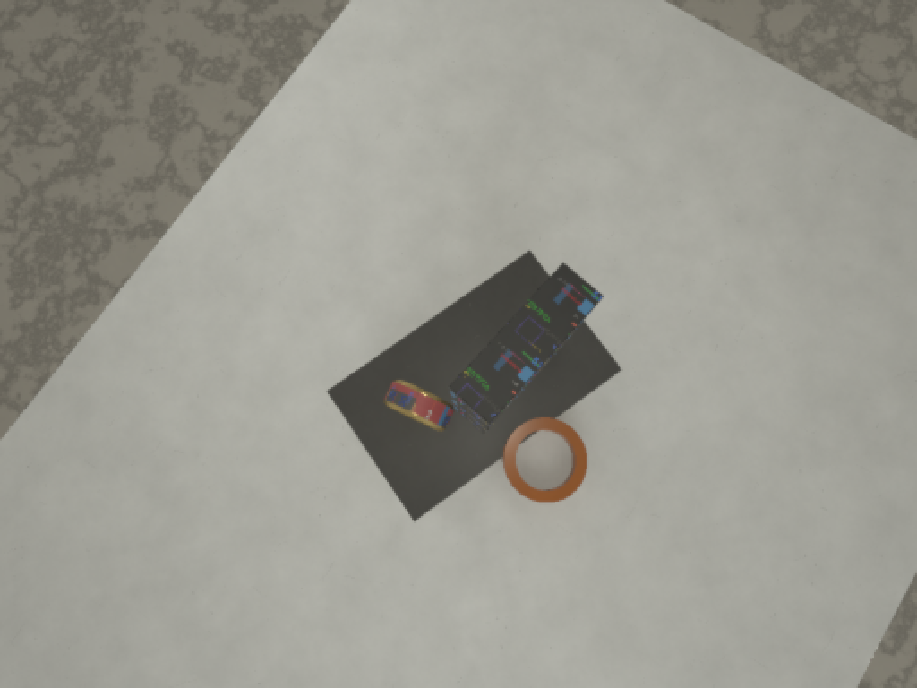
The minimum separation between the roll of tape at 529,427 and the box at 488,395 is 27 millimeters.
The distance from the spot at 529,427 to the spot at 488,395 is 232 millimeters.
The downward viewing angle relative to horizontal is 79 degrees.
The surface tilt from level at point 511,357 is 0 degrees.
